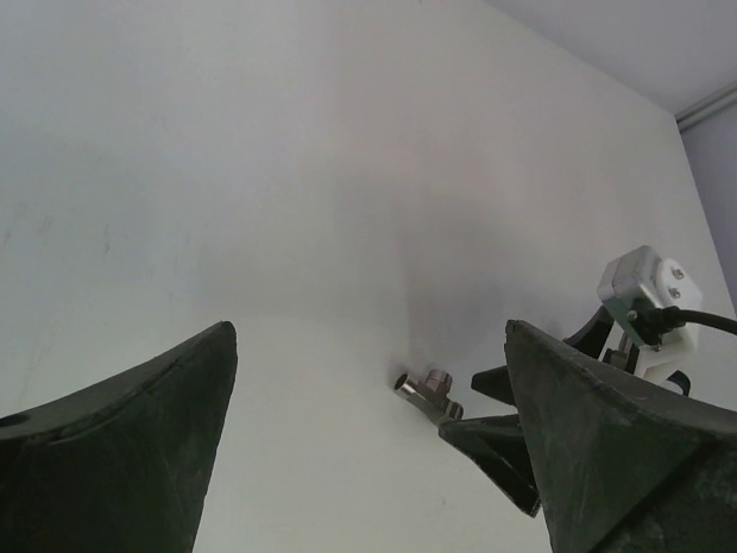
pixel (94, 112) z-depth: 30.6 centimetres
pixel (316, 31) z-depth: 43.6 centimetres
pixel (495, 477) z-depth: 29.9 centimetres
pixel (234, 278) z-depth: 31.9 centimetres
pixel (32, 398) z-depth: 24.3 centimetres
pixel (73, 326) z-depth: 26.2 centimetres
